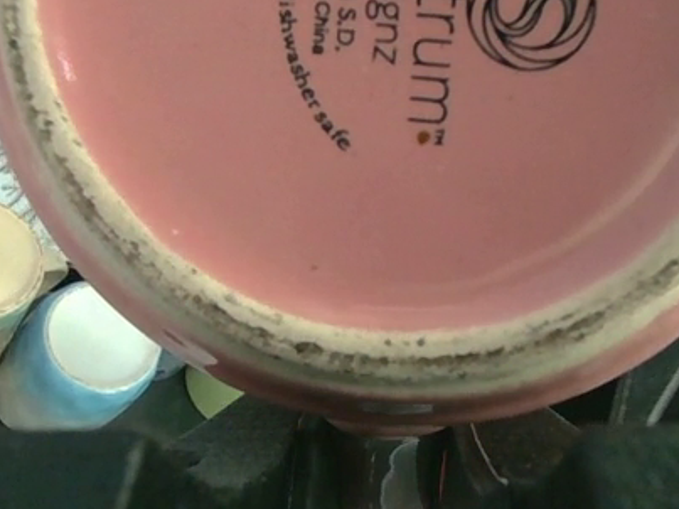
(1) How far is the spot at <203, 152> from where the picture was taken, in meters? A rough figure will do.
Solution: Somewhere near 0.07 meters.
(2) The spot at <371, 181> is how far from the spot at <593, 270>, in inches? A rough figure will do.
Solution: Close to 1 inch.
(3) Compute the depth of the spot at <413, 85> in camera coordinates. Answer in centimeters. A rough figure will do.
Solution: About 7 centimeters from the camera.
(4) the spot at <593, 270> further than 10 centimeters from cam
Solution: No
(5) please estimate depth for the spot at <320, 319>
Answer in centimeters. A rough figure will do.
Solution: 7 centimeters.
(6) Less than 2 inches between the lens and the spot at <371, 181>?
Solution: No
